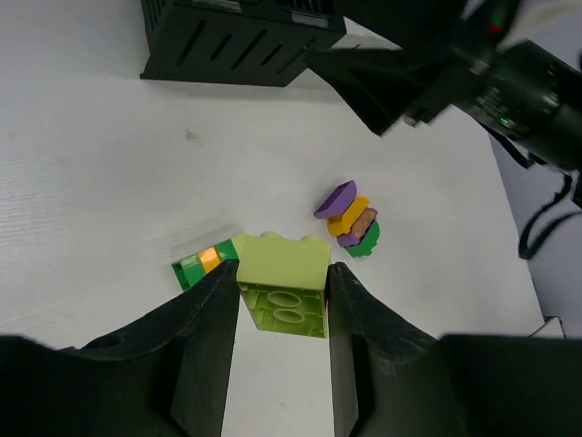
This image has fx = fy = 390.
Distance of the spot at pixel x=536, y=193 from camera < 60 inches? Yes
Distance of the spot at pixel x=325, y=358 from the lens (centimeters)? 47.3 centimeters
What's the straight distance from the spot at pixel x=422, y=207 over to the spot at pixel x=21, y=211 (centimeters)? 52.8 centimeters
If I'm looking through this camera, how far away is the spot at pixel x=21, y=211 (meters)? 0.337 meters
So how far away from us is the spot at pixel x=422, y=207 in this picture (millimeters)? 621 millimeters
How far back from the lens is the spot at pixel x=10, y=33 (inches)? 14.2 inches
